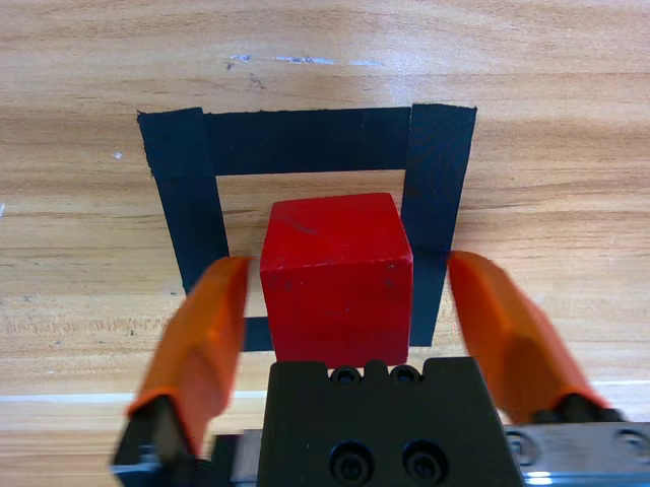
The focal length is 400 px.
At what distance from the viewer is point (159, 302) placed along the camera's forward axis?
159mm

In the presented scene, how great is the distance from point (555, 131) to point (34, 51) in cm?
15.5

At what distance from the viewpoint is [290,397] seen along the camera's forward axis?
0.074 meters

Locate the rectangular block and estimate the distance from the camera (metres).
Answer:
[337,294], 0.105 metres

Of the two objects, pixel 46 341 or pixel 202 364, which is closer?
pixel 202 364

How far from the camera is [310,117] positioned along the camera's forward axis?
0.397 ft

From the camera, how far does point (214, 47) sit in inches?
4.34

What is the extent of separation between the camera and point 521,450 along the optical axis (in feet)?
0.232

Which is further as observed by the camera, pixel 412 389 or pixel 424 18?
pixel 424 18

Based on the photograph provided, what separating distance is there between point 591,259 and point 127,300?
7.15 inches

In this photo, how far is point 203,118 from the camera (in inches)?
4.75

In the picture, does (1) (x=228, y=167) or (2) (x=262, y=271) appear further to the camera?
(1) (x=228, y=167)

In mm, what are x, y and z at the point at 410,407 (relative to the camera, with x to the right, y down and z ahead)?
(15, 29, 70)

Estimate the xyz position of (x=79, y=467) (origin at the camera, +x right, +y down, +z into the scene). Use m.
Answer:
(-0.138, 0.125, 0.223)

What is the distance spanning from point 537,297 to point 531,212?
42 millimetres

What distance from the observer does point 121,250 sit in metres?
0.146

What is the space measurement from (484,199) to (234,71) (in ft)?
0.298

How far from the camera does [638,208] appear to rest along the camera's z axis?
14.0 cm
